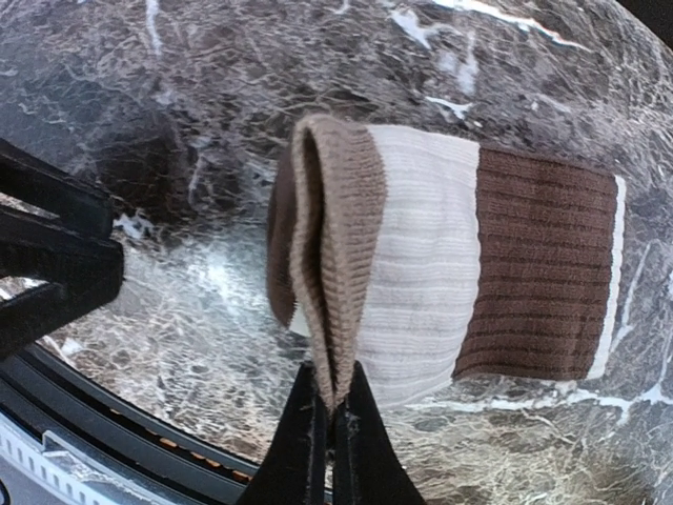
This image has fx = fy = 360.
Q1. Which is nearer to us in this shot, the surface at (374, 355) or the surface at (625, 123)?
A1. the surface at (374, 355)

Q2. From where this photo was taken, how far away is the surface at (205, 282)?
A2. ~0.136 m

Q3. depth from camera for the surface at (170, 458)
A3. ~0.153 m

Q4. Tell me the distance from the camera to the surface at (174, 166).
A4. ~0.129 m

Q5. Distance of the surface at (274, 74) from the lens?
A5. ~0.122 m

